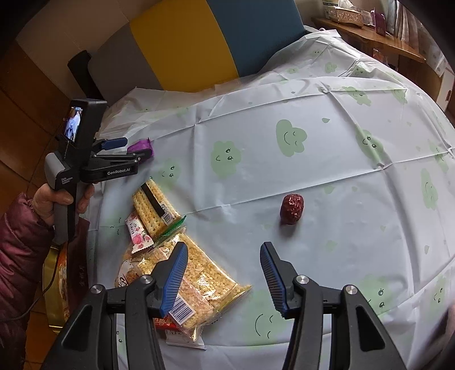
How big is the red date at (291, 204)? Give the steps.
Actual size: about 3.3 cm
Endpoints: (291, 225), (292, 193)
Size in the image = sqrt((292 - 291)^2 + (225 - 193)^2) = 32 px
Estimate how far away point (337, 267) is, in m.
0.141
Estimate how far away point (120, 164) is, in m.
0.205
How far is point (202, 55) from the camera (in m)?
0.590
